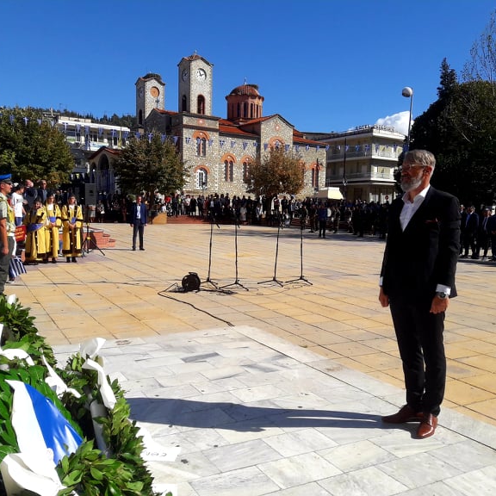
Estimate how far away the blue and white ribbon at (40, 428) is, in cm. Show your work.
Edges: (7, 380), (69, 455)
Actual size: about 29.8 cm
Apparent size = sqrt((69 - 7)^2 + (455 - 380)^2) = 97 px
Focal length: about 520 px
Distance from the camera = focal length * actual size / apparent size = 520 * 29.8 / 97 = 159.8 cm
